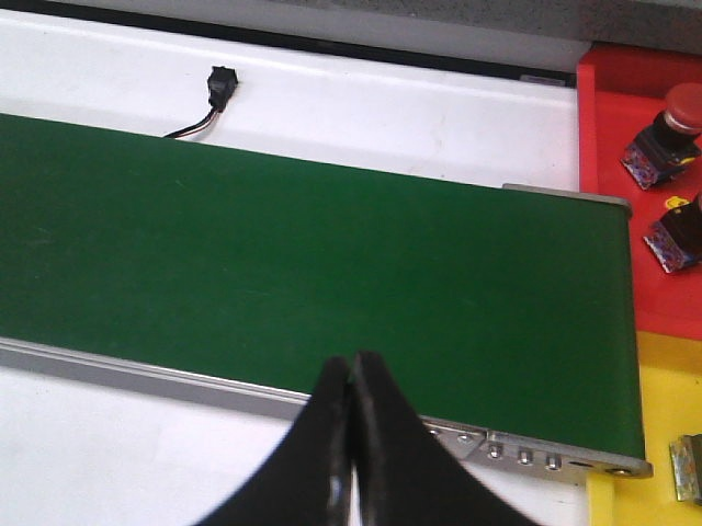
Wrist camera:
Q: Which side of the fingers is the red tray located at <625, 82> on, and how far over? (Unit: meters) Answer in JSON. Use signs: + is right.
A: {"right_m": 0.226}
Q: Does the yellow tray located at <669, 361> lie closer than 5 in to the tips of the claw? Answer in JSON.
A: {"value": false}
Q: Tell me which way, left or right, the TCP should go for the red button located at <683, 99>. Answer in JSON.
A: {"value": "right"}
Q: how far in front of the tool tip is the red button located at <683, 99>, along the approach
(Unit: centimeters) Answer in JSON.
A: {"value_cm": 27.8}
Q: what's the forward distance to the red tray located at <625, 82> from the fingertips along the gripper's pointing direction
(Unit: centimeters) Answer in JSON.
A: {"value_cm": 37.9}
